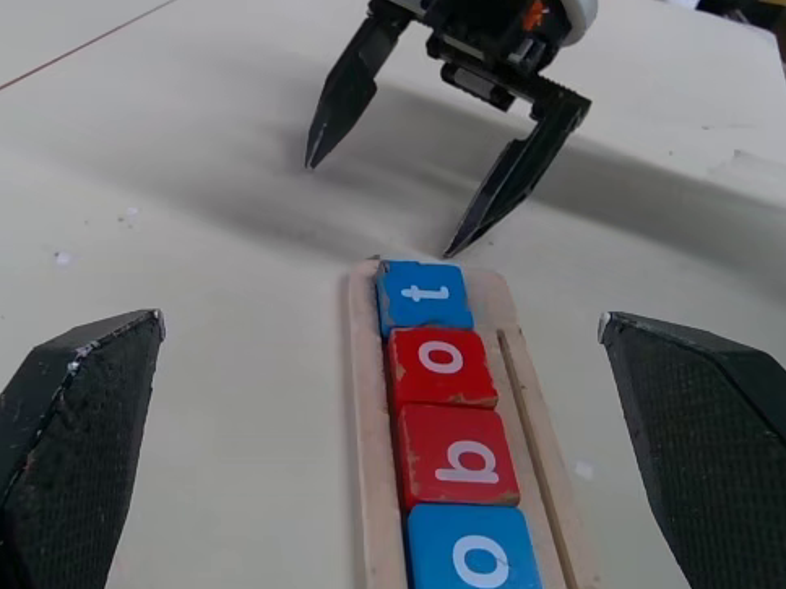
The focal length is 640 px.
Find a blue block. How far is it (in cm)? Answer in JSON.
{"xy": [475, 568], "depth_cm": 15.7}
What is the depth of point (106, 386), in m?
0.079
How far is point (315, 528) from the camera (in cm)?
16.4
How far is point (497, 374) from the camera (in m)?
0.212
